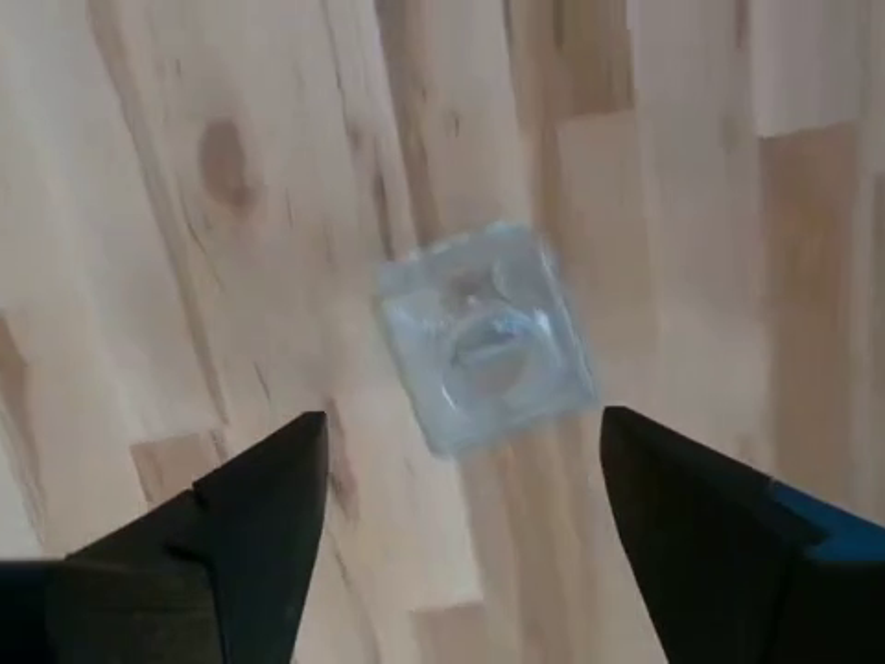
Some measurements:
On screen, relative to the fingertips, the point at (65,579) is lower.
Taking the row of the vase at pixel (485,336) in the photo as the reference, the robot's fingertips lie below it.
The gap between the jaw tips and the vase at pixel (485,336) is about 0.131 m.
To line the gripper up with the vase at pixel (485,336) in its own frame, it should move 0.020 m to the right and 0.029 m down.
